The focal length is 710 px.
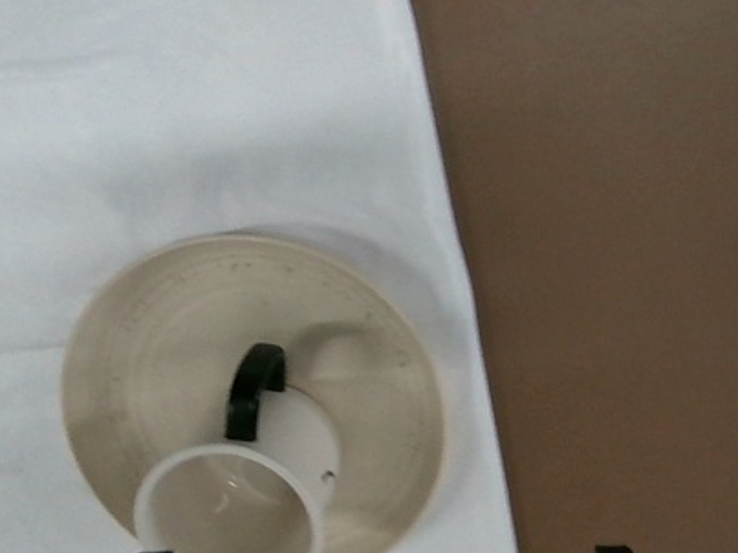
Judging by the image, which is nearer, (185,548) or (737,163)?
(737,163)

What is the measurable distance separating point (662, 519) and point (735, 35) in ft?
0.942

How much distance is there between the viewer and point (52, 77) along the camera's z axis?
1.337ft

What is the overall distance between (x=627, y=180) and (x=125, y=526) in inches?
14.38

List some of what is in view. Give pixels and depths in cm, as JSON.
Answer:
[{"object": "gray plate", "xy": [154, 356], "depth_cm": 44.1}]

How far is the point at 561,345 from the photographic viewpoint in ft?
1.331

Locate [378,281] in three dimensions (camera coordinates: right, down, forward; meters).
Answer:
(0.006, 0.003, 0.409)

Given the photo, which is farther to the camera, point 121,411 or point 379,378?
point 121,411

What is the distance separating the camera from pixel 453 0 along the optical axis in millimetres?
366

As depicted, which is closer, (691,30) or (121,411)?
(691,30)

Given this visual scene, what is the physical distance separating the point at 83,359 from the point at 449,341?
219 mm

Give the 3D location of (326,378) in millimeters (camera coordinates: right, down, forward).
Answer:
(-25, 61, 428)

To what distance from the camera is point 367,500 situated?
1.450ft

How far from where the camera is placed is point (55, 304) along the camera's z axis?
44.5 cm

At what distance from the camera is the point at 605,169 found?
0.376 meters

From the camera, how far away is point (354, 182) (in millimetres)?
396

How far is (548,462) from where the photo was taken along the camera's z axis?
427mm

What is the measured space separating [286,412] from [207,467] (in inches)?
2.97
